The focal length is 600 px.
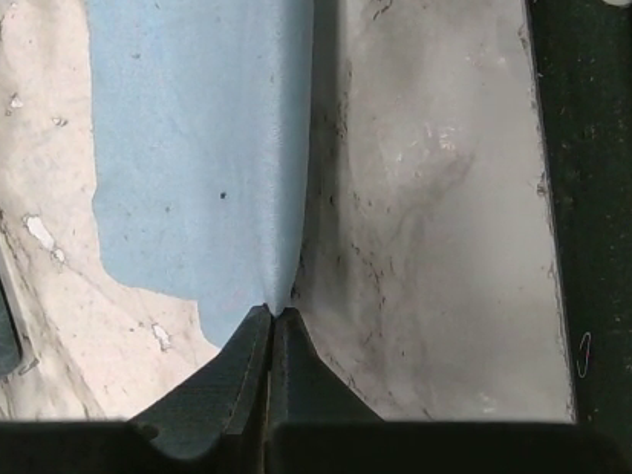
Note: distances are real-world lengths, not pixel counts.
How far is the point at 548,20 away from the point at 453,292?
64mm

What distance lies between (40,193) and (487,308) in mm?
140

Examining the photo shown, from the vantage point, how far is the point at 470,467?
0.03 metres

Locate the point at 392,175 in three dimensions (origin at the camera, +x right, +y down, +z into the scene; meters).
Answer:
(0.018, -0.015, 0.144)

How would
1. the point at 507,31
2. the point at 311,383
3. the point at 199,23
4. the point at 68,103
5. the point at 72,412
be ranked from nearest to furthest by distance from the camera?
the point at 311,383
the point at 507,31
the point at 199,23
the point at 68,103
the point at 72,412

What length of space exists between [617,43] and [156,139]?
4.51 inches

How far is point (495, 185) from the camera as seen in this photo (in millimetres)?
136

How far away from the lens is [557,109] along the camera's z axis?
0.425 ft

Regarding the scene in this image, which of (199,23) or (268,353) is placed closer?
(268,353)

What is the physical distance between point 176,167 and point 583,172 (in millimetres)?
102

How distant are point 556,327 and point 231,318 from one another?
83 mm

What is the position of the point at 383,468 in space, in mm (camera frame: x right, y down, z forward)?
(4, 12, 32)

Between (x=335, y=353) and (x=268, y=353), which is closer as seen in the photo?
(x=268, y=353)

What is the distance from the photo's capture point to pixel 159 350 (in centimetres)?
18.5

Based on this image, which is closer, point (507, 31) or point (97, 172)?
point (507, 31)

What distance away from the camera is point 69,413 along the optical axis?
0.683ft

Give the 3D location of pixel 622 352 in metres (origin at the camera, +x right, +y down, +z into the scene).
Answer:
(0.068, 0.026, 0.134)

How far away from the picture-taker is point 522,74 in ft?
0.42

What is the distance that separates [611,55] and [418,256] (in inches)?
2.34

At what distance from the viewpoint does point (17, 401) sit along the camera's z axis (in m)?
0.22

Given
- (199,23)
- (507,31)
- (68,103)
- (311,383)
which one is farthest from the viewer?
(68,103)

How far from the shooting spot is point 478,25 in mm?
129

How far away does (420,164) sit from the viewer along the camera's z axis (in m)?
0.14
